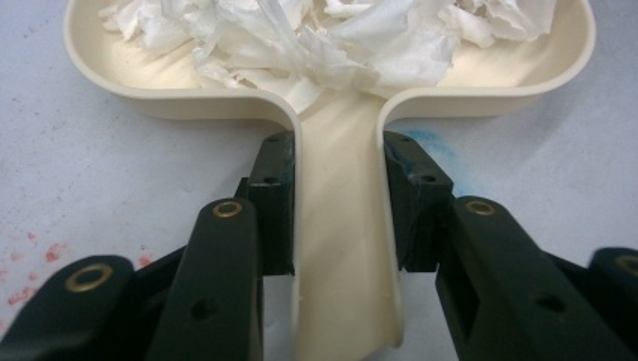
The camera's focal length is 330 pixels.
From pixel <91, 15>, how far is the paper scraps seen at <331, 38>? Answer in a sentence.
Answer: The distance separating pixel <91, 15> and the paper scraps seen at <331, 38> is roughly 8.0 cm.
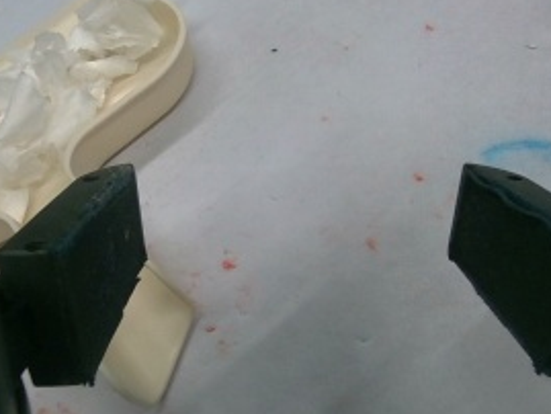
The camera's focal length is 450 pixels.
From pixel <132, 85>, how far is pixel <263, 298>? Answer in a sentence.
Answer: The distance separating pixel <132, 85> and pixel <263, 298> is roughly 10.6 cm.
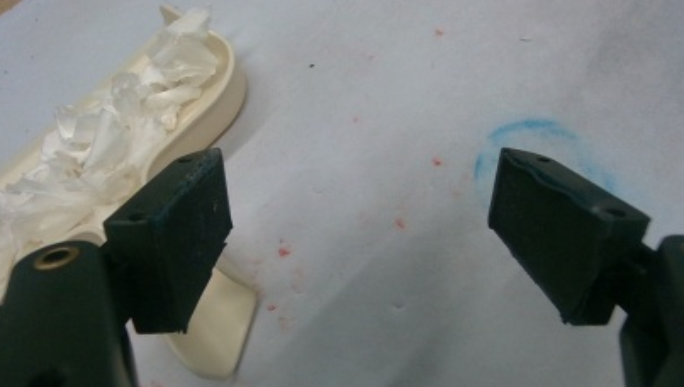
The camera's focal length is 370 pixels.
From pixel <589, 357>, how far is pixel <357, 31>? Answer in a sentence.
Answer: The distance separating pixel <589, 357> and pixel <357, 31> is roughly 16.9 cm.
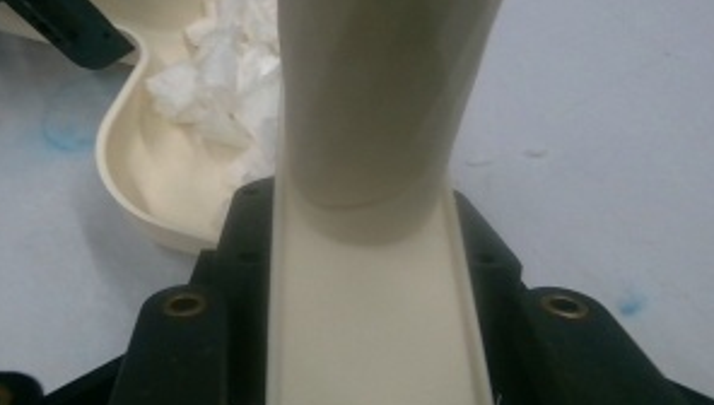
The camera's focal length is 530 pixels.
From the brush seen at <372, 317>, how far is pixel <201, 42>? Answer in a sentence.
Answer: The distance separating the brush seen at <372, 317> and pixel <201, 42> is roughly 16.5 cm.
